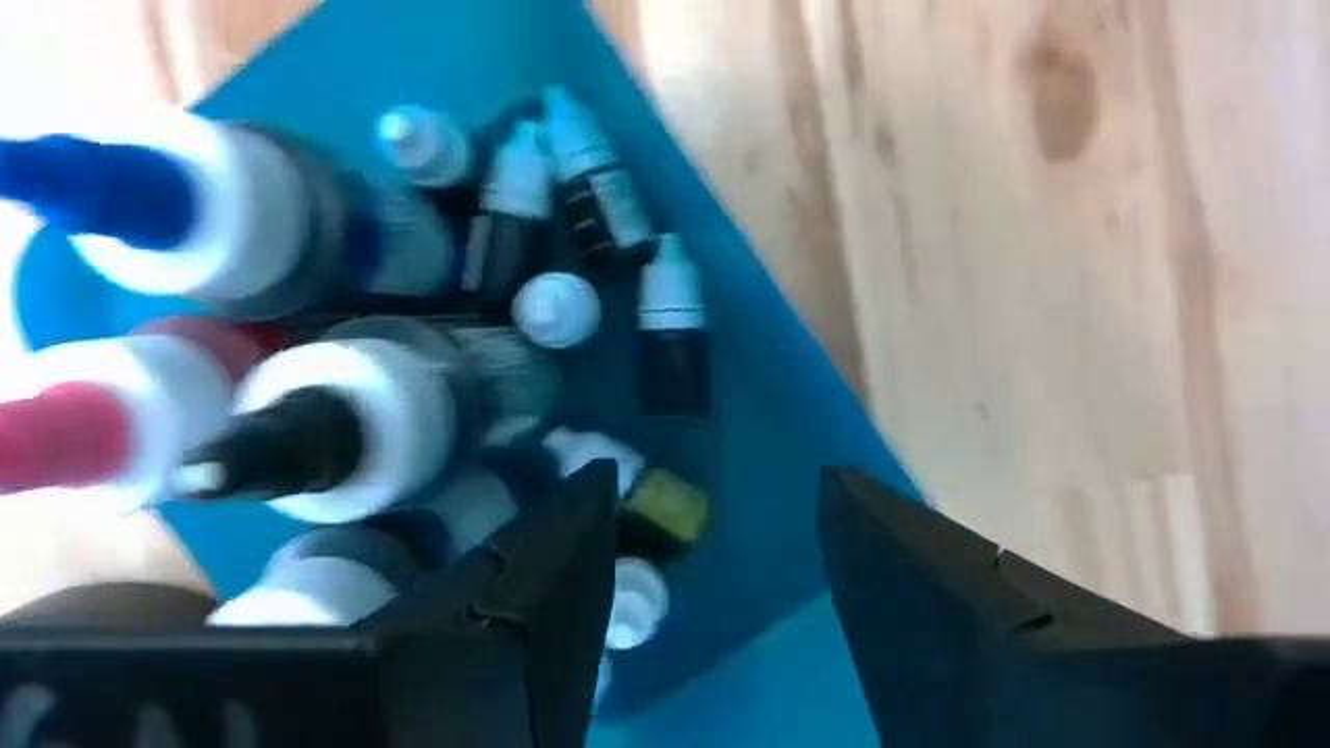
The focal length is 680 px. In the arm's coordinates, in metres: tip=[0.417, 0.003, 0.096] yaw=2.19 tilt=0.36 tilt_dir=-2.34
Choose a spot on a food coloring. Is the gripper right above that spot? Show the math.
Food coloring: pixel (375, 395)
Spot straight below the gripper: (726, 448)
Offset right in the image: about -0.059 m
Offset up in the image: about 0.017 m
Image right, in the arm's axes = (cos(yaw), sin(yaw)) = (cos(2.19), sin(2.19)) = (-0.580, 0.814)
Image up, in the arm's axes = (-sin(yaw), cos(yaw)) = (-0.814, -0.580)
Move = offset right * image right + offset up * image up = -0.059 * (-0.580, 0.814) + 0.017 * (-0.814, -0.580) = (0.020, -0.058) m
Goal = tip + move = (0.417, 0.003) + (0.020, -0.058) = (0.437, -0.055) m
Length of the move = sqrt(0.020^2 + (-0.058)^2) = 0.061 m
Lined up (within 0.02 m)? 0.061 >= 0.02, so no
